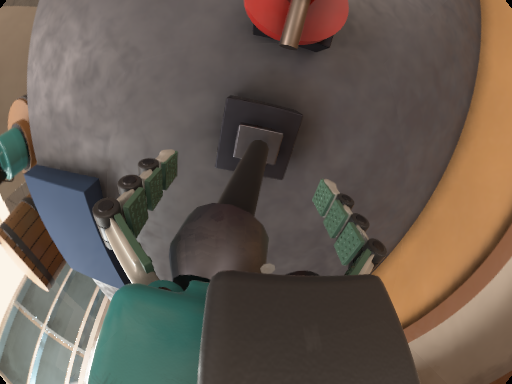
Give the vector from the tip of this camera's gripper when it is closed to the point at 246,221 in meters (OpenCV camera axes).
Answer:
(0.001, 0.024, -0.079)

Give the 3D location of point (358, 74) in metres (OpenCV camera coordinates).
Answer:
(0.143, -0.164, 0.202)

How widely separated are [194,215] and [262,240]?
0.092 feet

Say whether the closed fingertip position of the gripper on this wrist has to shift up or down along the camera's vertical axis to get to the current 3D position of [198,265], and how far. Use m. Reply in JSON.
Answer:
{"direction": "down", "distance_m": 0.035}

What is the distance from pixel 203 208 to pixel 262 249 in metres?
0.028

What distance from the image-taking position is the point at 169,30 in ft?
0.533

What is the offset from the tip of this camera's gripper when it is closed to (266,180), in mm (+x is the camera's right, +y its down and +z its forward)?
(21, -5, 142)

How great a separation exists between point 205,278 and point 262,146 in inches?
5.64

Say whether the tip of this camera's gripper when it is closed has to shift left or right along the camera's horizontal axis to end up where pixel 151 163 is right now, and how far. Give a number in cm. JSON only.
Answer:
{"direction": "left", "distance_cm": 6.2}

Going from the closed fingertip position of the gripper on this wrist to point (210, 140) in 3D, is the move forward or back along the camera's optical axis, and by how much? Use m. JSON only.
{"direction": "forward", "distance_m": 0.103}

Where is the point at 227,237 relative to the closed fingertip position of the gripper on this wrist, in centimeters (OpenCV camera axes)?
(-0.4, 2.7, -8.9)

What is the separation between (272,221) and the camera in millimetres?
337

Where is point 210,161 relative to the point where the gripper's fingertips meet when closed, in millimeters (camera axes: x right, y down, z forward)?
(-61, -32, 121)

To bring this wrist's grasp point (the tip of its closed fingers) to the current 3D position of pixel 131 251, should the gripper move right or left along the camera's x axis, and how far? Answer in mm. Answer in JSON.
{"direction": "left", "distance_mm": 41}

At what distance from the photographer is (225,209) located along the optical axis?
7.1cm

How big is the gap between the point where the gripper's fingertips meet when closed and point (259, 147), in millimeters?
35

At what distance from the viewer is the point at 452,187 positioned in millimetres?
265

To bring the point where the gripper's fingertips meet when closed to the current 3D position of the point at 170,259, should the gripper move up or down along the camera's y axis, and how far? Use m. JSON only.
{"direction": "down", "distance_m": 0.038}

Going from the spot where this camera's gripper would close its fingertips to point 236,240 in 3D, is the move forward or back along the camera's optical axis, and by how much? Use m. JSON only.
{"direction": "back", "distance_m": 0.089}

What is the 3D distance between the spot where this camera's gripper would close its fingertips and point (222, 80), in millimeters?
146
